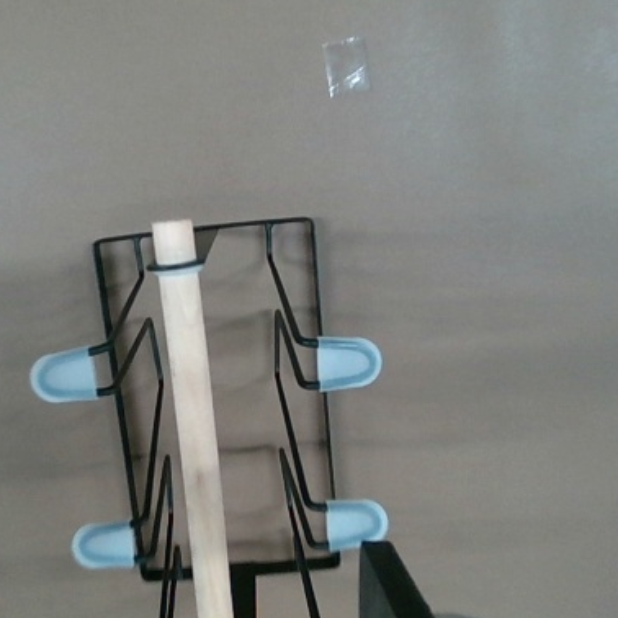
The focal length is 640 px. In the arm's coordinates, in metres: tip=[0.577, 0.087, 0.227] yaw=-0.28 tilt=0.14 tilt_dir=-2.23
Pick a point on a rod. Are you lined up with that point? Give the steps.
Rod: at (188, 409)
Where the gripper would land: (197, 455)
Offset right in the picture ≈ -0.003 m
Offset up in the picture ≈ 0.018 m
Picture right, in the arm's axes = (cos(yaw), sin(yaw)) = (cos(-0.28), sin(-0.28)) = (0.961, -0.276)
Picture up, in the arm's axes = (-sin(yaw), cos(yaw)) = (0.276, 0.961)
Move = offset right × picture right + offset up × picture up = -0.003 × (0.961, -0.276) + 0.018 × (0.276, 0.961) = (0.002, 0.018) m
New position = tip + move = (0.577, 0.087) + (0.002, 0.018) = (0.579, 0.105) m
Distance to move = √(0.002² + 0.018²) = 0.018 m
Lined up (within 0.02 m)? 0.018 < 0.02, so yes
